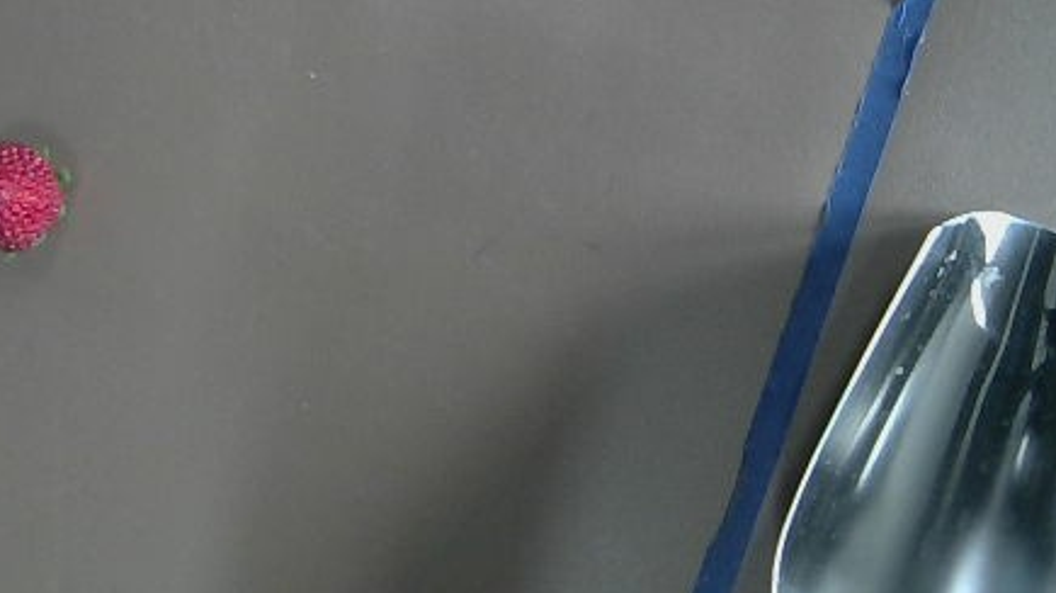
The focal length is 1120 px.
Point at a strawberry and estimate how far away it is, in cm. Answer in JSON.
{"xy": [6, 190], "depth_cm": 32.0}
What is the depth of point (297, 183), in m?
0.334
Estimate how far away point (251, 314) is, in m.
0.334
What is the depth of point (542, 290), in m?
0.323
